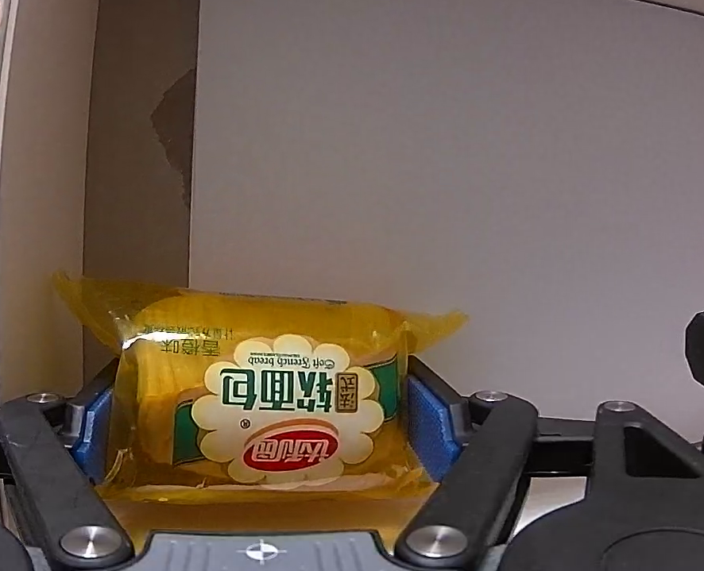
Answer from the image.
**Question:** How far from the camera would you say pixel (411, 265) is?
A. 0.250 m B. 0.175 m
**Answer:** B

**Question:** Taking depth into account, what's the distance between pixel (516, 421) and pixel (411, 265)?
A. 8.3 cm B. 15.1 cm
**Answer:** A

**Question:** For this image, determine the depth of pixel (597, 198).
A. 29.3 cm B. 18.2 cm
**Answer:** B

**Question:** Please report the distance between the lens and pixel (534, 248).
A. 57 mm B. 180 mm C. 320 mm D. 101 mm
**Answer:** B

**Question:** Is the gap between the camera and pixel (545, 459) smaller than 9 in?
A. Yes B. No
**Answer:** A

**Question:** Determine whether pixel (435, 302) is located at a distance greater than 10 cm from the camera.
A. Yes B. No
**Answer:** A

